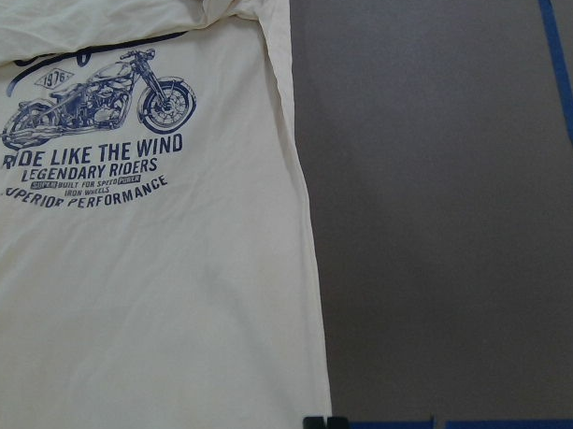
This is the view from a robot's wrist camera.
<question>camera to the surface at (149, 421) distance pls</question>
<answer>approx. 295 mm</answer>
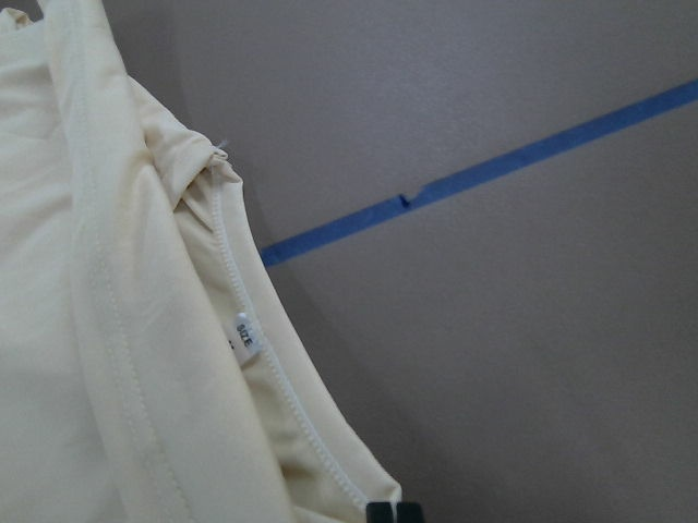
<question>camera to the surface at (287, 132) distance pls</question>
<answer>approx. 257 mm</answer>
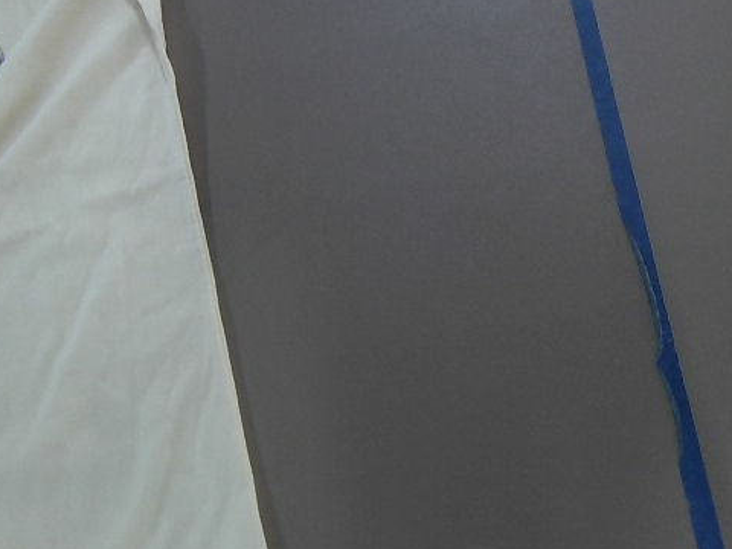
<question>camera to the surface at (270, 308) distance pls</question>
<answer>approx. 324 mm</answer>
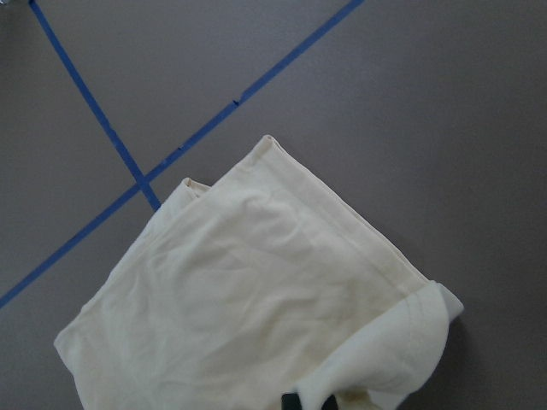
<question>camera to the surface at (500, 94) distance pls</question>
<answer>approx. 327 mm</answer>
